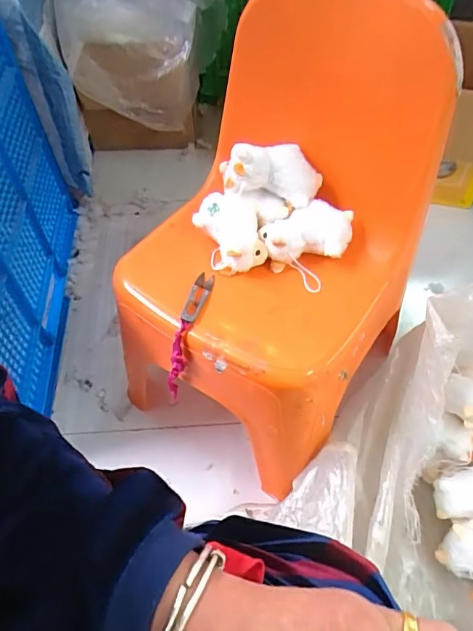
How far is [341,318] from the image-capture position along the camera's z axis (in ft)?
2.00

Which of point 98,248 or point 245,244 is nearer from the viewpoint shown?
point 245,244

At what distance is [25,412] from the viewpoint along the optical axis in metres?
0.33

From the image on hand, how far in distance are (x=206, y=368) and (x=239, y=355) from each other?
0.06 m

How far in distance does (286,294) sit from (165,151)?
80.9cm

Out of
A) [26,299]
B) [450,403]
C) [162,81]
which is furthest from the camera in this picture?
[162,81]

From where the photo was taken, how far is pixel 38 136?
920 mm

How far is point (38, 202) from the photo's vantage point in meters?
0.91

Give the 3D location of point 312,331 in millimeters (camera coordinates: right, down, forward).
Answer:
(93, 20, 593)

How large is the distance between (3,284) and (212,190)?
361mm

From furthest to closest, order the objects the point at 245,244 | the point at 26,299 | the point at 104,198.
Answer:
the point at 104,198
the point at 26,299
the point at 245,244

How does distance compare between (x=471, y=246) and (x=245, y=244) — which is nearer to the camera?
(x=245, y=244)

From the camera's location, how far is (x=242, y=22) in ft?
2.33

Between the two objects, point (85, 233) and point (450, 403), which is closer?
point (450, 403)

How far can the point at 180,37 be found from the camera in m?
1.01

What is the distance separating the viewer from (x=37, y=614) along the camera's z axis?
0.27 metres

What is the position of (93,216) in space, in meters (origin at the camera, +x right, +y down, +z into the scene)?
(-0.337, -0.233, 1.131)

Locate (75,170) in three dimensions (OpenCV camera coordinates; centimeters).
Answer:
(-34.0, -30.8, 101.9)

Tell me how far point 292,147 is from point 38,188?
52.5cm

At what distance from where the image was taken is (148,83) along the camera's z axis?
1.06 m

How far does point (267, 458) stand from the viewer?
26.99 inches

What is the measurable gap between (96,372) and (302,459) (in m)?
0.44

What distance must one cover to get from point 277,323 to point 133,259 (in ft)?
0.77
